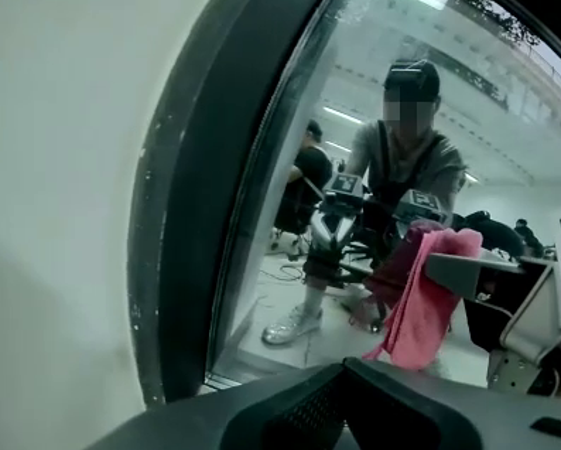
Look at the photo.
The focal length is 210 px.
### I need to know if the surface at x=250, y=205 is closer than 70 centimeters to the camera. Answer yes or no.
Yes.

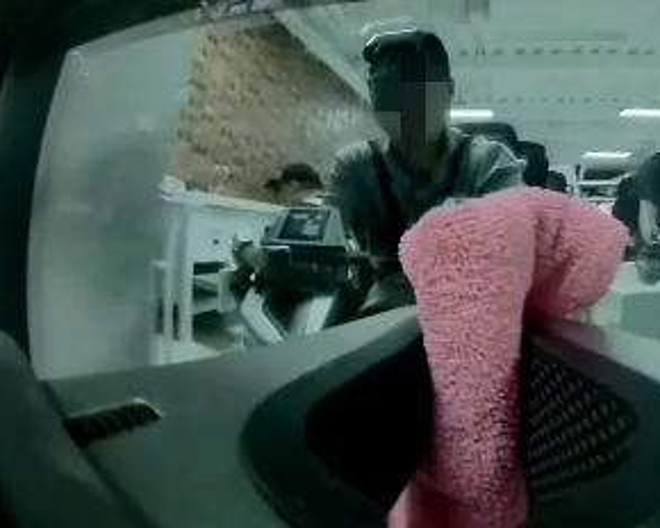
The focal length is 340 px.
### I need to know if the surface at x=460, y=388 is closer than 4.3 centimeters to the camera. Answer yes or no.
No.

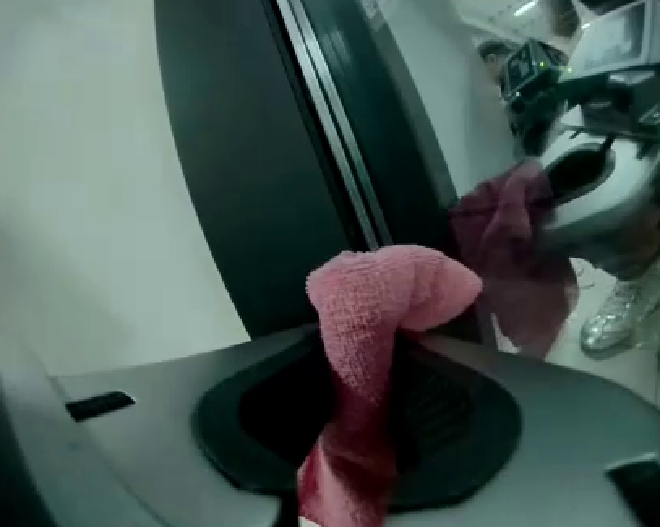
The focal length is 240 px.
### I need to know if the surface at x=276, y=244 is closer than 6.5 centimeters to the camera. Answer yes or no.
No.

